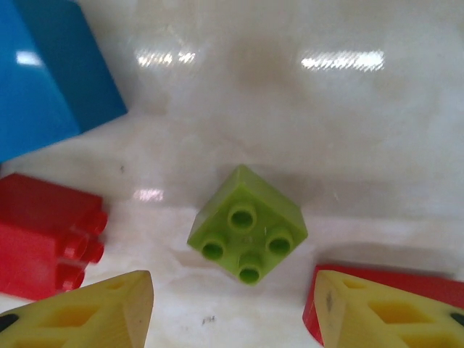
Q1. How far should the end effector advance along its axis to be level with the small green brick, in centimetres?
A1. 1.4

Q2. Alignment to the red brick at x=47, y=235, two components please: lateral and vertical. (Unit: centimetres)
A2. 6.2 left, then 1.4 up

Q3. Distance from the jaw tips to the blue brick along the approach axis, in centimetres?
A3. 0.6

